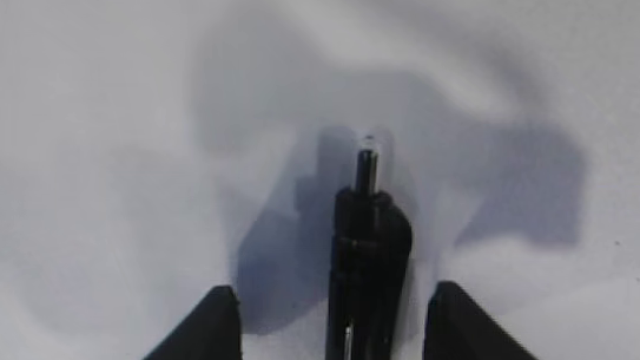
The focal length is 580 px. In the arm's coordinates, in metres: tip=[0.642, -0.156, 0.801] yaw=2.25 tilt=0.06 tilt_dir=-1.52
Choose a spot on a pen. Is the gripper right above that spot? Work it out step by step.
Pen: pixel (373, 230)
Spot straight below the gripper: (329, 301)
Gap right in the picture ≈ 0.009 m
Gap up in the picture ≈ 0.017 m
Picture right, in the arm's axes = (cos(yaw), sin(yaw)) = (cos(2.25), sin(2.25)) = (-0.628, 0.778)
Picture up, in the arm's axes = (-sin(yaw), cos(yaw)) = (-0.778, -0.628)
Move = gap right * picture right + gap up * picture up = 0.009 * (-0.628, 0.778) + 0.017 * (-0.778, -0.628) = (-0.019, -0.004) m
New position = tip + move = (0.642, -0.156) + (-0.019, -0.004) = (0.623, -0.160) m
Length of the move = sqrt((-0.019)^2 + (-0.004)^2) = 0.019 m
Lined up (within 0.02 m)? 0.019 < 0.02, so yes
